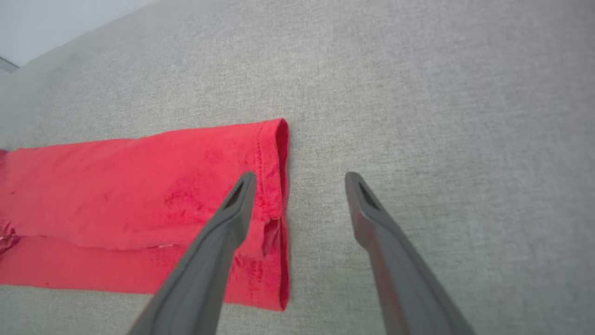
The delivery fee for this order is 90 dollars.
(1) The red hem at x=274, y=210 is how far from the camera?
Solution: 5.7 in, roughly.
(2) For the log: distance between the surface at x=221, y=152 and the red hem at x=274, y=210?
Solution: Approximately 2.2 in.
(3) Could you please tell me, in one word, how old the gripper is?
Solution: Unknown
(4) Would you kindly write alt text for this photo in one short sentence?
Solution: Two gripper fingers hover over a folded red cloth on a grey surface.
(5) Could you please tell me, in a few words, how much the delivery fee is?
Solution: It is 90 dollars.
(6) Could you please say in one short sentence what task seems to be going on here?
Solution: The gripper seems to be folding or handling a piece of red fabric.
